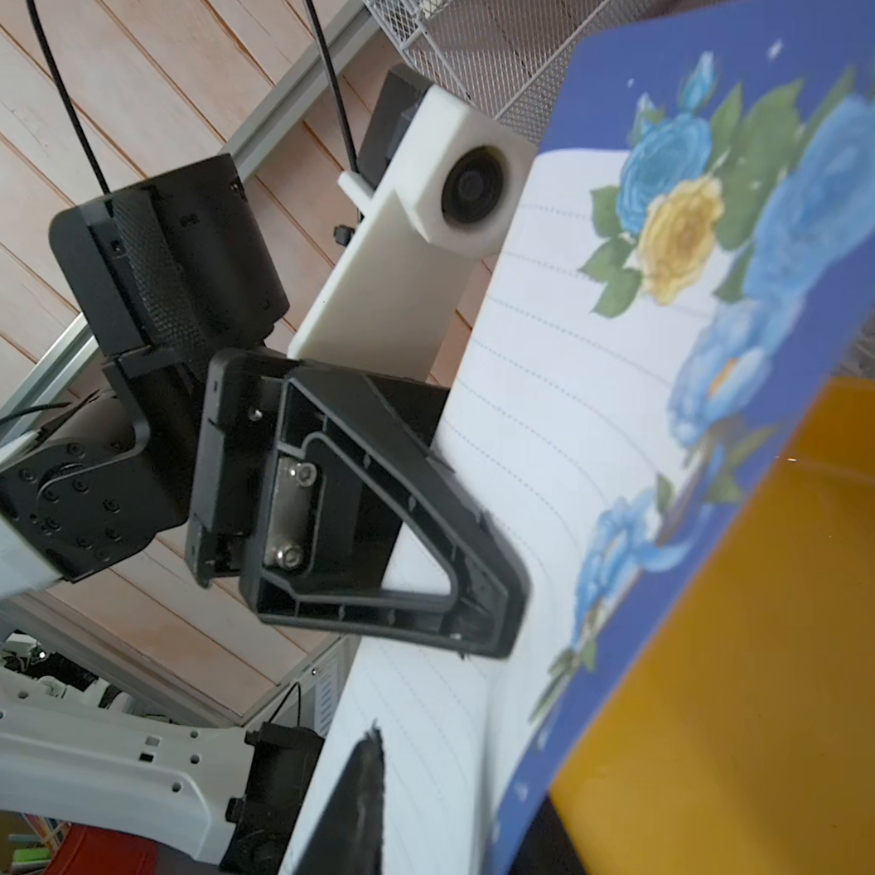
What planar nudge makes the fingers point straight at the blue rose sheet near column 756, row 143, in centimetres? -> 3.9 centimetres right and 8.9 centimetres up, roughly.
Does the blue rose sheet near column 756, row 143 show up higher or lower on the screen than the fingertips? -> The blue rose sheet near column 756, row 143 is higher in the photo.
